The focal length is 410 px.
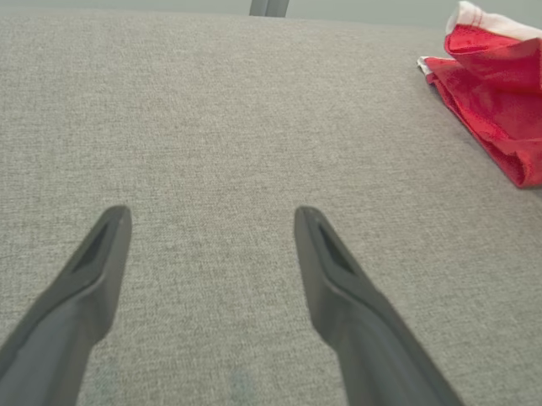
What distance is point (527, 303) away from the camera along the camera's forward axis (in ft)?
0.671

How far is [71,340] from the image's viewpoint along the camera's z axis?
0.066 meters

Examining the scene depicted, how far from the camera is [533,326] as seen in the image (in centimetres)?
19.7

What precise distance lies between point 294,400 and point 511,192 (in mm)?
182

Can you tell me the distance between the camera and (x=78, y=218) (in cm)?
17.0

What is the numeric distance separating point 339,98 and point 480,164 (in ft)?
0.309

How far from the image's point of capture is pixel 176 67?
0.277 m

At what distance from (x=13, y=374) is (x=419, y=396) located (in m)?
0.062

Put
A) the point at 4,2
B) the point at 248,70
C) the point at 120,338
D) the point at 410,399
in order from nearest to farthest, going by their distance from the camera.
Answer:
the point at 410,399 < the point at 120,338 < the point at 248,70 < the point at 4,2

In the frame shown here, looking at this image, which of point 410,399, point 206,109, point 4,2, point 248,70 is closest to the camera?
point 410,399

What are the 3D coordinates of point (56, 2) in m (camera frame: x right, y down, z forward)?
(-0.320, -0.307, 0.565)

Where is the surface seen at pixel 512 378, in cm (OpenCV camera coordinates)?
(9.5, 7.0, 17.8)

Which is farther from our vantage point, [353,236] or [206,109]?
[206,109]

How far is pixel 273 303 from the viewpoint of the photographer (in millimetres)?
169

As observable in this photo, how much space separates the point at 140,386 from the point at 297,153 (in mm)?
148

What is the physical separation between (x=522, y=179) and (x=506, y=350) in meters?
0.115

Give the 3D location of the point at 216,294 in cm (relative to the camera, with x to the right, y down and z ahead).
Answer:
(-2.1, 3.6, 16.4)

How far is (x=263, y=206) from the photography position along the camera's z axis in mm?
202

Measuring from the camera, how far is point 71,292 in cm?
7.1

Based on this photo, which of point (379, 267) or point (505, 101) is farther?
point (505, 101)

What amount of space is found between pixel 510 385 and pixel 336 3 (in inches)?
28.45

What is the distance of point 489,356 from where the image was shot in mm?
181
